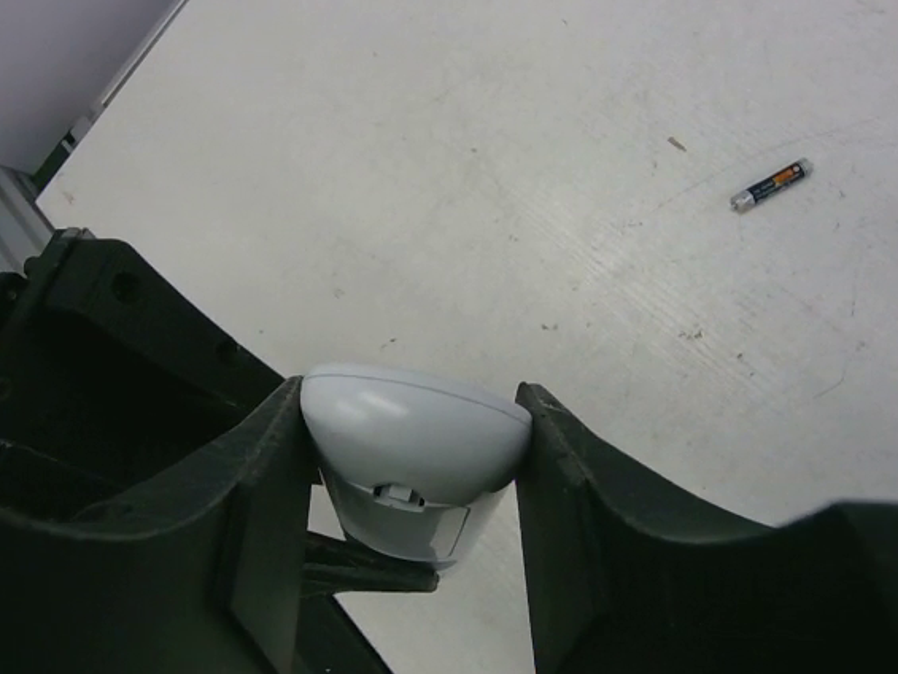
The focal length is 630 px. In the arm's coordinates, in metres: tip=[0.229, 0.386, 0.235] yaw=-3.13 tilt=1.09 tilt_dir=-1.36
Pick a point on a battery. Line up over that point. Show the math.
Battery: pixel (801, 167)
Going straight down, the gripper lands at: (416, 394)
Offset right in the picture ≈ 0.134 m
Offset up in the picture ≈ 0.131 m
Picture right, in the arm's axes = (cos(yaw), sin(yaw)) = (cos(-3.13), sin(-3.13)) = (-1.000, -0.012)
Picture up, in the arm's axes = (-sin(yaw), cos(yaw)) = (0.012, -1.000)
Move = offset right × picture right + offset up × picture up = 0.134 × (-1.000, -0.012) + 0.131 × (0.012, -1.000) = (-0.132, -0.133) m
New position = tip + move = (0.229, 0.386) + (-0.132, -0.133) = (0.097, 0.253) m
Distance to move = √((-0.132)² + (-0.133)²) = 0.187 m
Lined up already (within 0.02 m)? 0.187 ≥ 0.02, so no
